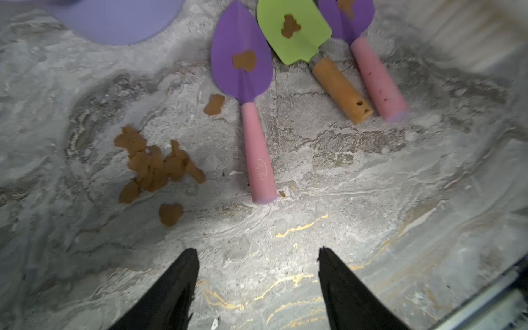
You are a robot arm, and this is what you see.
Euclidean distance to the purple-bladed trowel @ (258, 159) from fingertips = 0.100 m
